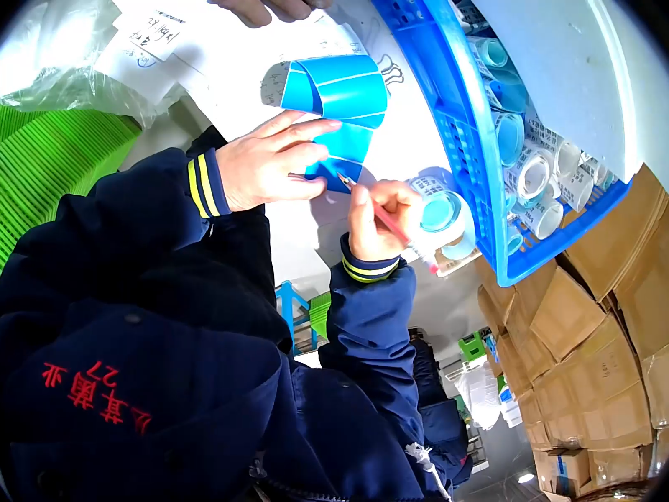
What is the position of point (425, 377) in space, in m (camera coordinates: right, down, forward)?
(0.649, 0.875, 1.559)

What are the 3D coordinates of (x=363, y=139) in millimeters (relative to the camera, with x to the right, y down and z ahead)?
(32, -120, 258)

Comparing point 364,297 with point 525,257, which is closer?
point 364,297

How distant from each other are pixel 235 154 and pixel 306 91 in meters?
0.087

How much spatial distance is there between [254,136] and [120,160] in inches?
36.22

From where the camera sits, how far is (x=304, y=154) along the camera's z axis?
0.214m

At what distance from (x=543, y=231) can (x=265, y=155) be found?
386 millimetres

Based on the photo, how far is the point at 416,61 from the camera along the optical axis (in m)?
0.195

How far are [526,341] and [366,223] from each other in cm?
133.4

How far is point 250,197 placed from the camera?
0.223 m

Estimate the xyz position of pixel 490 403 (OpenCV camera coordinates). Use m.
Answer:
(1.974, 1.842, 2.330)

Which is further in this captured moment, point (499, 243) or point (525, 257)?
point (525, 257)

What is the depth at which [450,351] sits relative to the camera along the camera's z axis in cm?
246.6

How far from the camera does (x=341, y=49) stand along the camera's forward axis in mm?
186

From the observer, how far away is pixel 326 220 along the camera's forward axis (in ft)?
1.040

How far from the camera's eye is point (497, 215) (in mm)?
220

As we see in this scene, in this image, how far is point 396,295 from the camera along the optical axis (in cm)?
28.6

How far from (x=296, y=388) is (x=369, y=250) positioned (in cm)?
15.0

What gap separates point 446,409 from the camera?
1.357m

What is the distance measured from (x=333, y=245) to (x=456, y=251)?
0.198m
